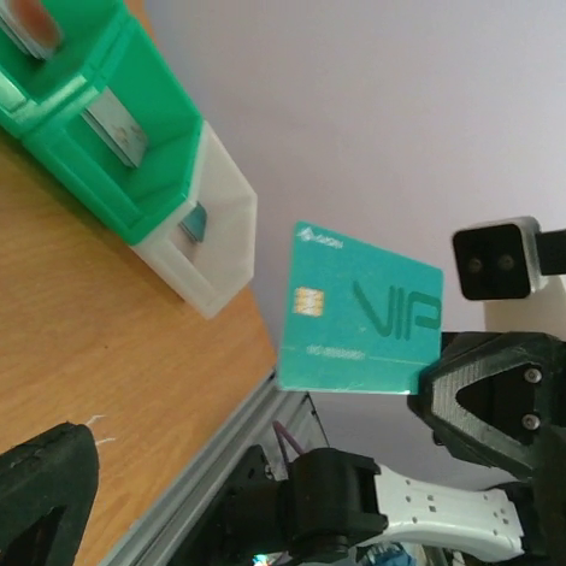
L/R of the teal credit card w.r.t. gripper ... Right.
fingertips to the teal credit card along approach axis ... 7.1 centimeters.
